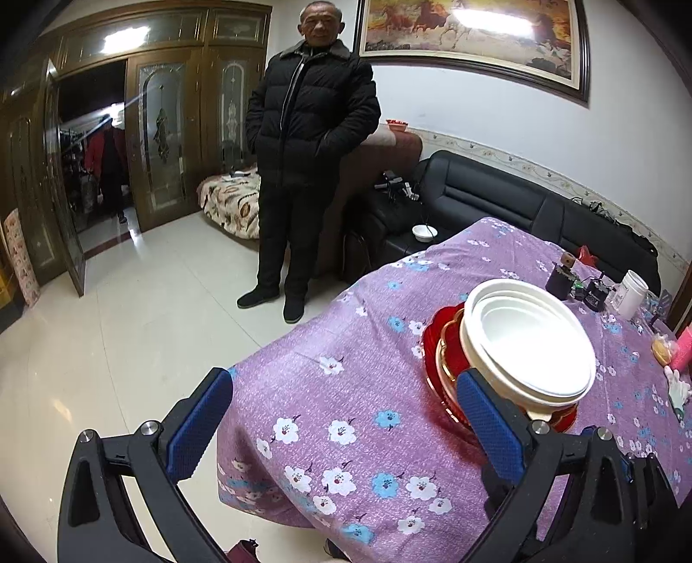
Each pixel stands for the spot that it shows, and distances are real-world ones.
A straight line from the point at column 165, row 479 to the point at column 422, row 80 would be two hundred twenty-six centimetres long.
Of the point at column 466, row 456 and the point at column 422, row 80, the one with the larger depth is the point at column 422, row 80.
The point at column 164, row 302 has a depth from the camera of one hundred forty centimetres.
